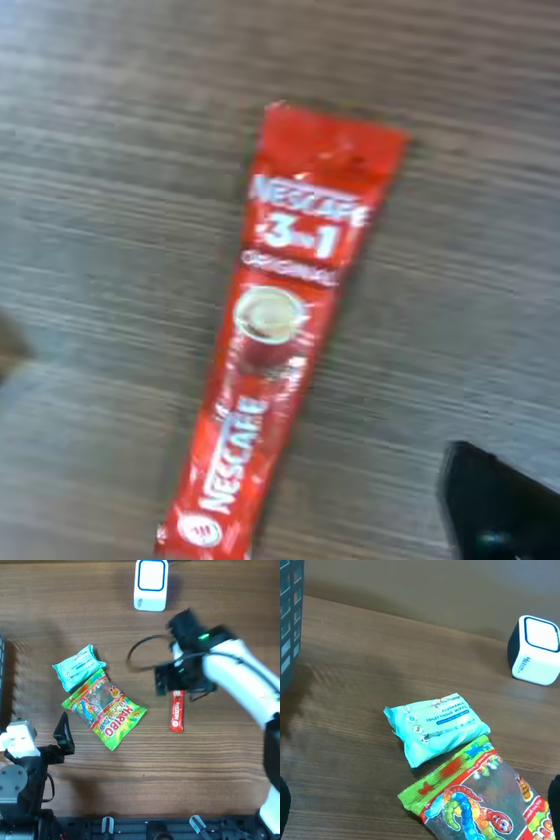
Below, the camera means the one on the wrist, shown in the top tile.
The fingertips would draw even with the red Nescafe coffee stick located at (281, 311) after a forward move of 0.05 m.
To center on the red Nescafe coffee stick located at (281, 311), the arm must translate right.
